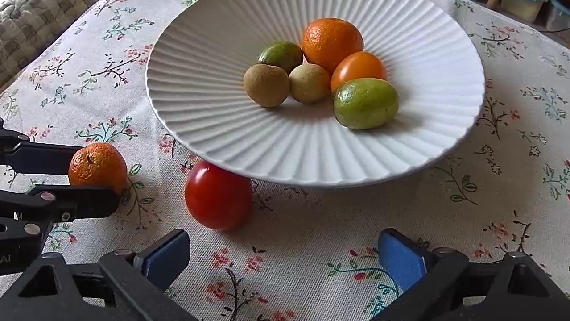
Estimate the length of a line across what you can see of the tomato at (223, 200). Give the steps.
Actual size ≈ 3.5 cm
Endpoints: (185, 185), (251, 212)
Apparent size = √((251 − 185)² + (212 − 185)²) = 71 px
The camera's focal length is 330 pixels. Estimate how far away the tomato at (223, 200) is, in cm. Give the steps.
Distance from the camera = focal length × actual size ÷ apparent size = 330 × 3.5 ÷ 71 = 16.3 cm
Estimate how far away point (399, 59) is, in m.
0.21
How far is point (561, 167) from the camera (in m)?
0.18
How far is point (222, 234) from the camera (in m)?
0.17
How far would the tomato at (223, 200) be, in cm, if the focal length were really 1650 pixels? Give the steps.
Distance from the camera = focal length × actual size ÷ apparent size = 1650 × 3.5 ÷ 71 = 81.3 cm
